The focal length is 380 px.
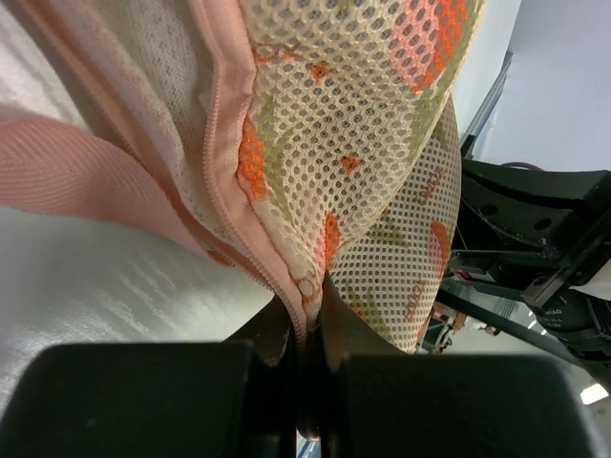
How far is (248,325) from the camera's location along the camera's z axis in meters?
0.092

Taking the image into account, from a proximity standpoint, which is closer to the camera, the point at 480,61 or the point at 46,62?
the point at 46,62

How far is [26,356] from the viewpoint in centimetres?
8.9

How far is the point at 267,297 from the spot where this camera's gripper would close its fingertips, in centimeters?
4.6

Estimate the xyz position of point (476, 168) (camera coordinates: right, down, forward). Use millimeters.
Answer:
(100, -38, 224)

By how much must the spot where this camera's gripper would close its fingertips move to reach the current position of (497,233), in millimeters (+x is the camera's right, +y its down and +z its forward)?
(106, -17, 59)

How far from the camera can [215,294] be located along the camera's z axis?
0.148 metres

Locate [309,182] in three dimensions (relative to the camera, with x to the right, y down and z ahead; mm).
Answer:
(0, -15, 114)

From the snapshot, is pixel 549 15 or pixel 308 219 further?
pixel 549 15

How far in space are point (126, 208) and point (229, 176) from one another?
28mm

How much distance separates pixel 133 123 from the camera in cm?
9.0

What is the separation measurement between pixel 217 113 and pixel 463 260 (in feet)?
0.636

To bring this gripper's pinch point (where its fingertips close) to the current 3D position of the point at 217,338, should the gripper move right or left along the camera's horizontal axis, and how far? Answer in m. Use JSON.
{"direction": "left", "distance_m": 0.039}

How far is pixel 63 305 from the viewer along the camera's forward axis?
0.092 m

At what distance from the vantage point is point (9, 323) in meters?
0.083

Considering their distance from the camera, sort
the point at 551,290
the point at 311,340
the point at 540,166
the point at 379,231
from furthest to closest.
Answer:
1. the point at 540,166
2. the point at 551,290
3. the point at 379,231
4. the point at 311,340

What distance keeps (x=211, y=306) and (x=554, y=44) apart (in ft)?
2.300

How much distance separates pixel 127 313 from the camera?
0.112 meters

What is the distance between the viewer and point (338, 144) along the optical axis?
0.379 feet

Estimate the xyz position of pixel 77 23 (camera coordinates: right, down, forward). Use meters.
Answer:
(-0.045, -0.040, 0.072)

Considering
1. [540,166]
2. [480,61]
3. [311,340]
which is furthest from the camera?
[540,166]

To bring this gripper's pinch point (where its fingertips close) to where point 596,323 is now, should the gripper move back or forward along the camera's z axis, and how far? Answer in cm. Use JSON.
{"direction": "forward", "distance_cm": 4.6}

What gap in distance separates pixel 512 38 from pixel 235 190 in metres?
0.707

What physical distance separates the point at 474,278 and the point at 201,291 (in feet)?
0.585

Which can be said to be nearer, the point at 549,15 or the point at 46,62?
the point at 46,62

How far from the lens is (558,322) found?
207 mm

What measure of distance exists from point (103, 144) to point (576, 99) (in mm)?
772
